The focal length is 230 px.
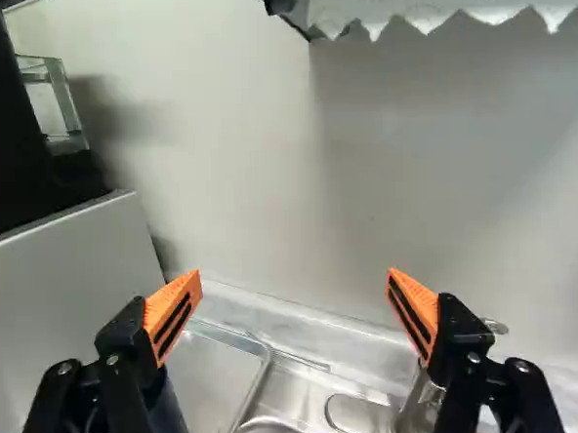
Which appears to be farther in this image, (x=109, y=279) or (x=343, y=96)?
(x=109, y=279)

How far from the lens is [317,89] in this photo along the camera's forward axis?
297 millimetres

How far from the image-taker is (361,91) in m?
0.280

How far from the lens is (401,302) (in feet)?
0.499

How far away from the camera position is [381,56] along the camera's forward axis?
260 mm

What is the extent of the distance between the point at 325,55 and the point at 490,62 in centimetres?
17.1

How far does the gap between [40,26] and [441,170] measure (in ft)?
2.353

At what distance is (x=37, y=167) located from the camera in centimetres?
29.2

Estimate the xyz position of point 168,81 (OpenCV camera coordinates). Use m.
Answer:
(-0.188, -0.211, 0.367)

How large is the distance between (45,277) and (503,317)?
62.0 centimetres

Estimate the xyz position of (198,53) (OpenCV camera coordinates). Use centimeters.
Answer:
(-12.8, -23.1, 33.3)

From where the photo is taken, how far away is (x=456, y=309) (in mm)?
116

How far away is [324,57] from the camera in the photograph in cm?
28.0

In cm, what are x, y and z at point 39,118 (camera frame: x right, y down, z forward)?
(-34.1, -13.4, 31.4)

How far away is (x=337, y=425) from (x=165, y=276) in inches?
18.01

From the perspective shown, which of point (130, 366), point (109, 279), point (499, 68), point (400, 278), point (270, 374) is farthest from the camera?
point (270, 374)

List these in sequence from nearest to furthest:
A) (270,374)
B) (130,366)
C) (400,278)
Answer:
1. (130,366)
2. (400,278)
3. (270,374)

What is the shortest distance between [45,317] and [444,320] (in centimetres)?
43.5

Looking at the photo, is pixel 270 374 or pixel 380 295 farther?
pixel 270 374

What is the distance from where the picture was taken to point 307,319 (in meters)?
0.434

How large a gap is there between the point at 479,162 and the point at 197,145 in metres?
0.399

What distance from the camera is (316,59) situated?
11.20 inches

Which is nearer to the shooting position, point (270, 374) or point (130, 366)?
point (130, 366)
